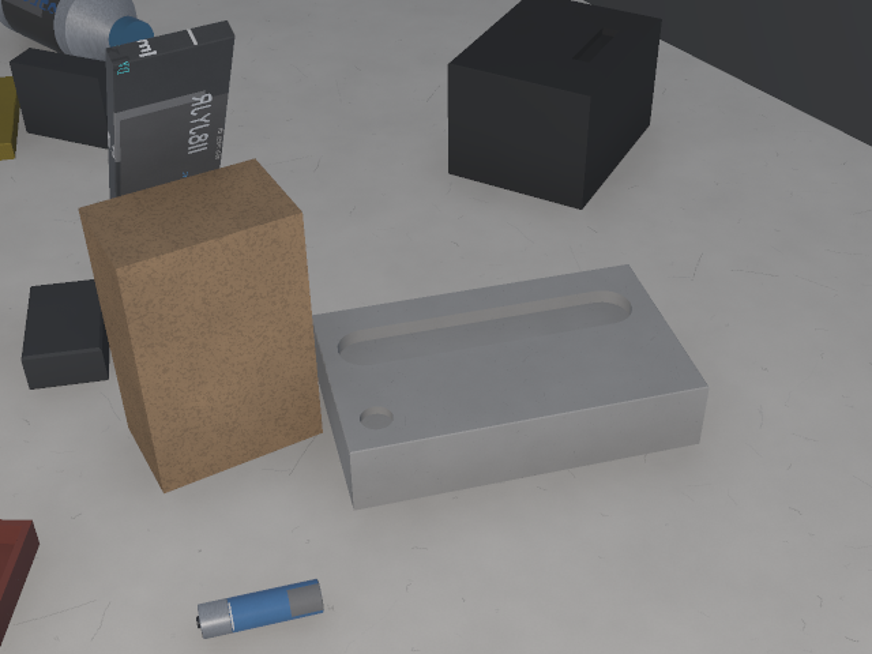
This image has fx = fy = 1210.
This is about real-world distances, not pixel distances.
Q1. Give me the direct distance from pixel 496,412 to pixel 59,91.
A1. 41.3 centimetres

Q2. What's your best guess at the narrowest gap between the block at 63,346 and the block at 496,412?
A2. 10.6 centimetres

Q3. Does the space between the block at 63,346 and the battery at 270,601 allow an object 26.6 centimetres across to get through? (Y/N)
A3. N

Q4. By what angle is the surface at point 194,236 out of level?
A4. 1 degree

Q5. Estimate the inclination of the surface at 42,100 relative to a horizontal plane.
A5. 90 degrees

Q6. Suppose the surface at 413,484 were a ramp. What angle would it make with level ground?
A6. 90 degrees

